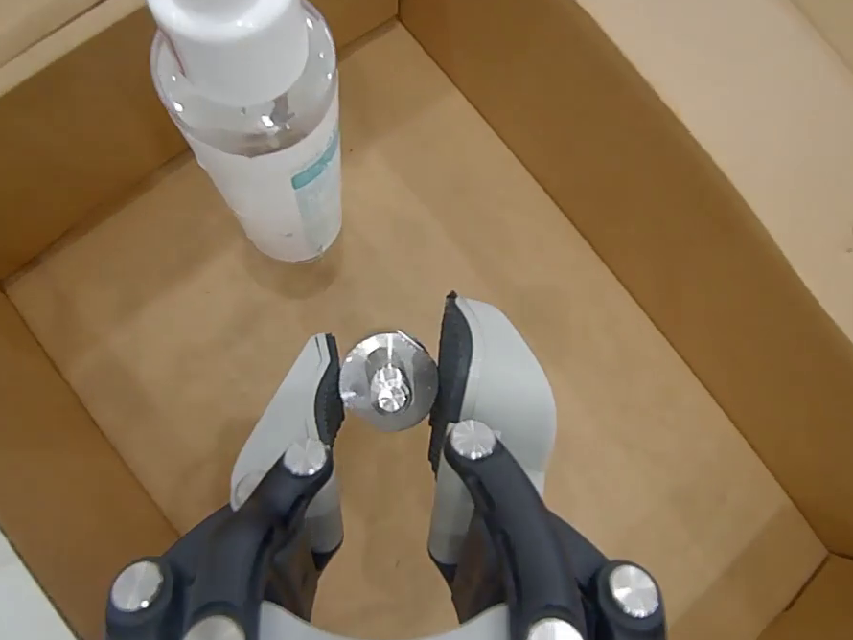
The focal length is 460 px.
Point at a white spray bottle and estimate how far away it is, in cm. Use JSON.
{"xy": [243, 58], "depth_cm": 8.1}
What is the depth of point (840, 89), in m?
0.211
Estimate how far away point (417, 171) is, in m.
0.195
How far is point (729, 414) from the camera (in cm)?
19.1
